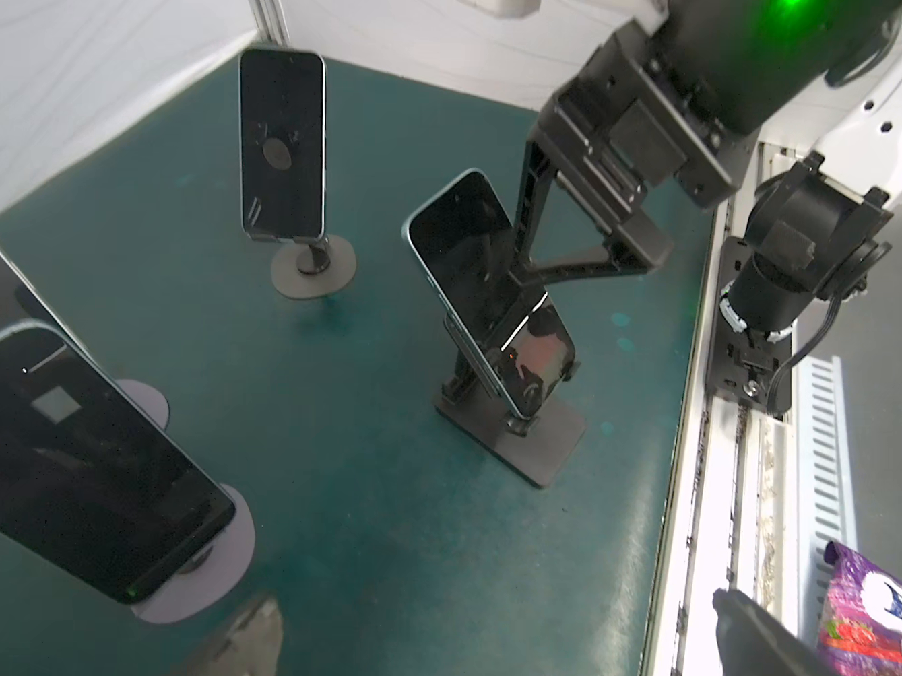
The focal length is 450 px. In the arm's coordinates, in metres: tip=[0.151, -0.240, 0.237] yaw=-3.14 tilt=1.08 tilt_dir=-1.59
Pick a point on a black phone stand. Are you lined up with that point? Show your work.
Black phone stand: at (533, 454)
Going straight down, the gripper lands at: (480, 674)
Offset right in the picture ≈ 0.038 m
Offset up in the picture ≈ 0.135 m
Picture right, in the arm's axes = (cos(yaw), sin(yaw)) = (cos(-3.14), sin(-3.14)) = (-1.000, -0.002)
Picture up, in the arm's axes = (-sin(yaw), cos(yaw)) = (0.002, -1.000)
Move = offset right × picture right + offset up × picture up = 0.038 × (-1.000, -0.002) + 0.135 × (0.002, -1.000) = (-0.038, -0.135) m
Target = tip + move = (0.151, -0.240) + (-0.038, -0.135) = (0.113, -0.375) m
Distance to move = √((-0.038)² + (-0.135)²) = 0.140 m
Lined up (within 0.02 m)? 0.140 ≥ 0.02, so no
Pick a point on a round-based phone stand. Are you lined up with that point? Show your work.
Round-based phone stand: at (313, 266)
Going straight down, the gripper lands at: (480, 674)
Offset right in the picture ≈ -0.172 m
Offset up in the picture ≈ 0.316 m
Picture right, in the arm's axes = (cos(yaw), sin(yaw)) = (cos(-3.14), sin(-3.14)) = (-1.000, -0.002)
Picture up, in the arm's axes = (-sin(yaw), cos(yaw)) = (0.002, -1.000)
Move = offset right × picture right + offset up × picture up = -0.172 × (-1.000, -0.002) + 0.316 × (0.002, -1.000) = (0.173, -0.316) m
Target = tip + move = (0.151, -0.240) + (0.173, -0.316) = (0.324, -0.556) m
Distance to move = √(0.173² + (-0.316)²) = 0.360 m
Lined up (within 0.02 m)? 0.360 ≥ 0.02, so no
